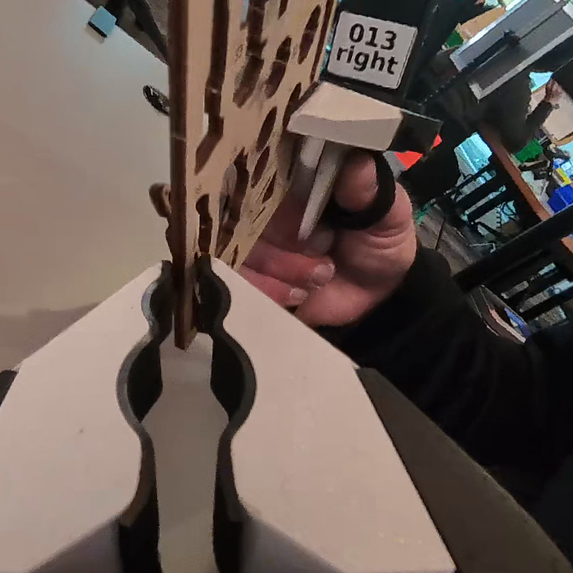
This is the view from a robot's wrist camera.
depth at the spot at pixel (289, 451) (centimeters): 7.9
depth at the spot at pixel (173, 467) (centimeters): 25.3
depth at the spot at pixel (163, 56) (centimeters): 231.5
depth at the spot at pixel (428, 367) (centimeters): 36.6
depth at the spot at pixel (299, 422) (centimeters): 8.4
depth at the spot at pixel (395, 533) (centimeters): 6.9
